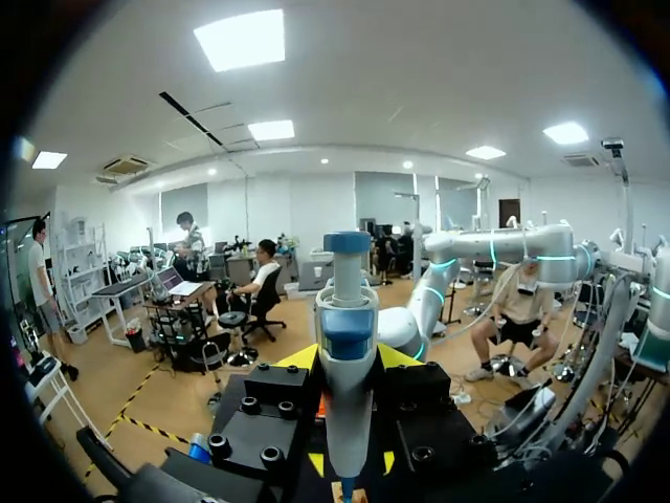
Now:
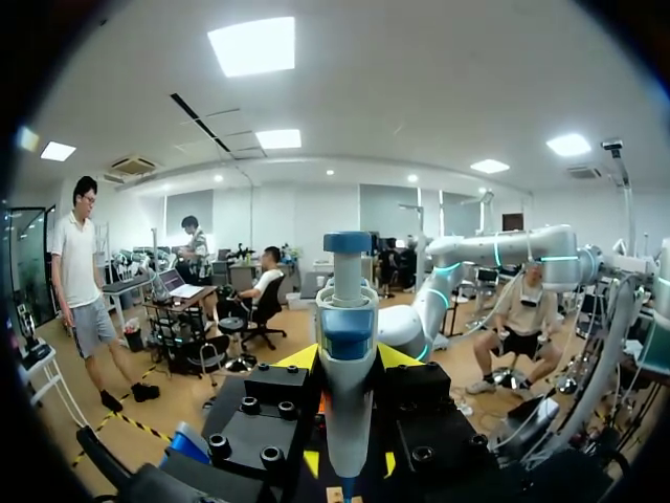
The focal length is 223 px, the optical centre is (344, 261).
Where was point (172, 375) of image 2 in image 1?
[175, 373]
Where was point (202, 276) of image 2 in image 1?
[200, 271]
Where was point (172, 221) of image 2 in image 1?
[167, 217]
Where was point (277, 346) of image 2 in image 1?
[277, 337]
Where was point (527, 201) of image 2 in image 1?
[523, 187]
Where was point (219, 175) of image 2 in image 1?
[212, 169]
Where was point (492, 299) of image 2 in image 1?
[489, 285]
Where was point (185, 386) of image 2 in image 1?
[189, 383]
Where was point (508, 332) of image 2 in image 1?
[505, 320]
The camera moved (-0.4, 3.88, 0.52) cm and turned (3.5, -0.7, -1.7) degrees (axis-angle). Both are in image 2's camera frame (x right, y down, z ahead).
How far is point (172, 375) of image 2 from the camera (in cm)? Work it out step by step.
Same point in image 1: (175, 373)
Lens distortion: too large to triangulate
Depth ≈ 145.9 cm
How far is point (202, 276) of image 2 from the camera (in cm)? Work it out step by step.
Same point in image 1: (200, 271)
Lens distortion: too large to triangulate
Depth ≈ 255.3 cm
